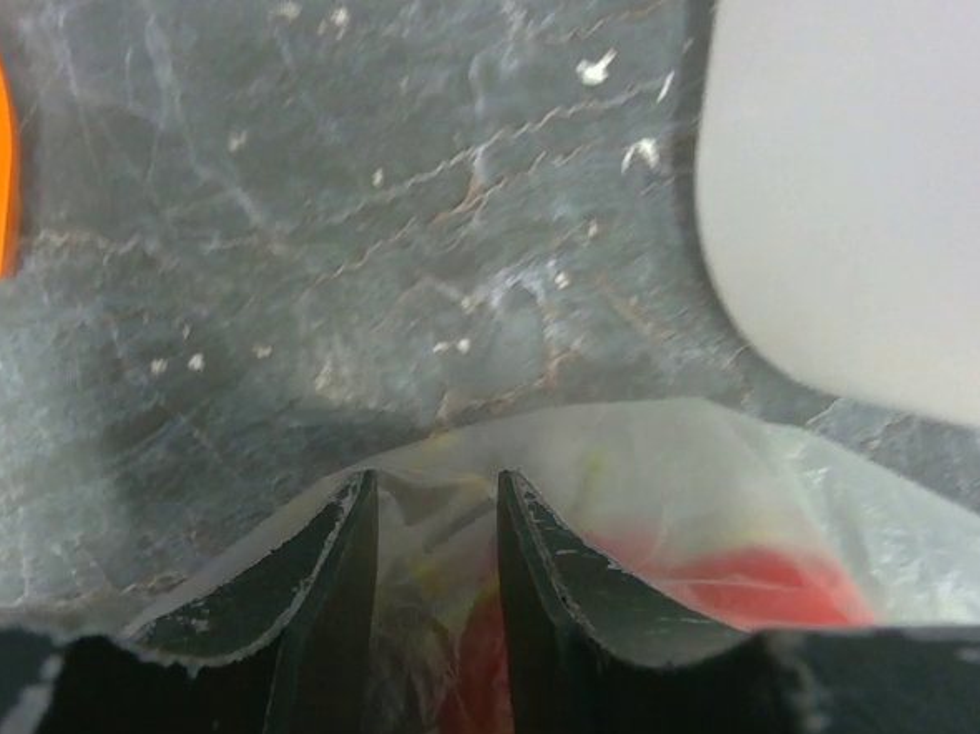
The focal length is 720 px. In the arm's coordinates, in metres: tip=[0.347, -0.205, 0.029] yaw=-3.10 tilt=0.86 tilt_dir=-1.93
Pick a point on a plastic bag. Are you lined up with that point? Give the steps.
Plastic bag: pixel (759, 523)
Going straight down, the gripper lands at: (400, 471)
Offset right in the image ~ 0.117 m
Offset up in the image ~ -0.026 m
Image right, in the arm's axes = (cos(yaw), sin(yaw)) = (cos(-3.10), sin(-3.10)) = (-0.999, -0.042)
Image up, in the arm's axes = (-sin(yaw), cos(yaw)) = (0.042, -0.999)
Move = offset right * image right + offset up * image up = 0.117 * (-0.999, -0.042) + (-0.026) * (0.042, -0.999) = (-0.118, 0.021) m
New position = tip + move = (0.347, -0.205) + (-0.118, 0.021) = (0.229, -0.184) m
Length of the move = sqrt((-0.118)**2 + 0.021**2) = 0.120 m
Lined up (within 0.02 m)? 0.120 >= 0.02, so no
